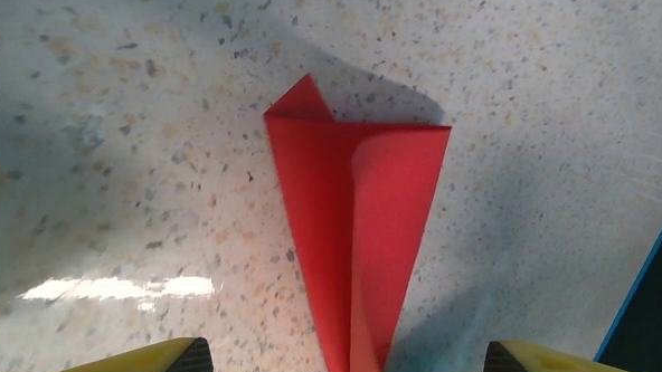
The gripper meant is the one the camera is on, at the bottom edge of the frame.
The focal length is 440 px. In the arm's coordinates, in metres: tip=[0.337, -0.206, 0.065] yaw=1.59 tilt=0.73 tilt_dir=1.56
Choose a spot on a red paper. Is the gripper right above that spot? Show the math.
Red paper: at (337, 184)
Spot straight below the gripper: (228, 252)
Offset right in the image ≈ 0.026 m
Offset up in the image ≈ 0.020 m
Image right, in the arm's axes = (cos(yaw), sin(yaw)) = (cos(1.59), sin(1.59)) = (-0.019, 1.000)
Image up, in the arm's axes = (-sin(yaw), cos(yaw)) = (-1.000, -0.019)
Move = offset right × image right + offset up × image up = 0.026 × (-0.019, 1.000) + 0.020 × (-1.000, -0.019) = (-0.020, 0.026) m
Goal = tip + move = (0.337, -0.206) + (-0.020, 0.026) = (0.317, -0.180) m
Distance to move = √((-0.020)² + 0.026²) = 0.033 m
Lined up (within 0.02 m)? 0.033 ≥ 0.02, so no
